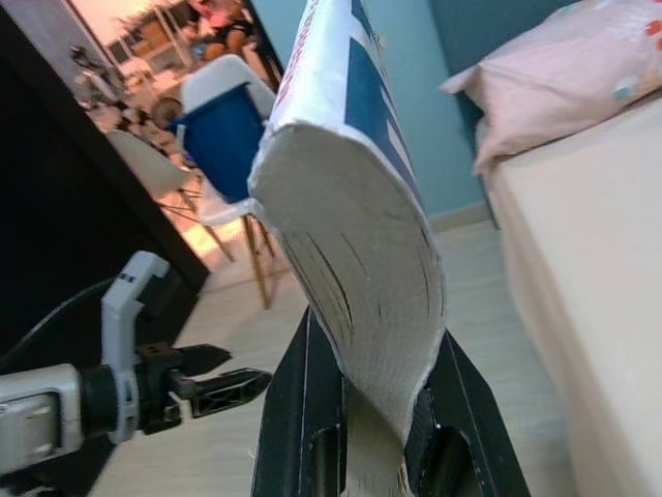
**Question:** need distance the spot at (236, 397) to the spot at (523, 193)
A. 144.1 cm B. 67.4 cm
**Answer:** B

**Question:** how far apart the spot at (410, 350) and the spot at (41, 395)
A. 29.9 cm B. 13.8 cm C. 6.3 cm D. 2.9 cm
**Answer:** A

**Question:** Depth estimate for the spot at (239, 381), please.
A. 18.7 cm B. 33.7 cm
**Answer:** B

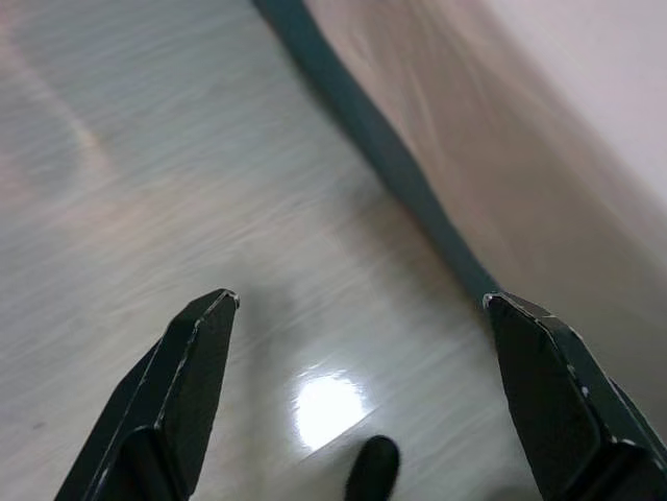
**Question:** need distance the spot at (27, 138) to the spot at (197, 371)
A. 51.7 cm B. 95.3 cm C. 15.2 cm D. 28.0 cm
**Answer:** B

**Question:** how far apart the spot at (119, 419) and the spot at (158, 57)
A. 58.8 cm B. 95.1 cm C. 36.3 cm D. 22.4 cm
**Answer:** B

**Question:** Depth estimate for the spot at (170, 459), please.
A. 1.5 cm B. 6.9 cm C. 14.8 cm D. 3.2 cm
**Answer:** B

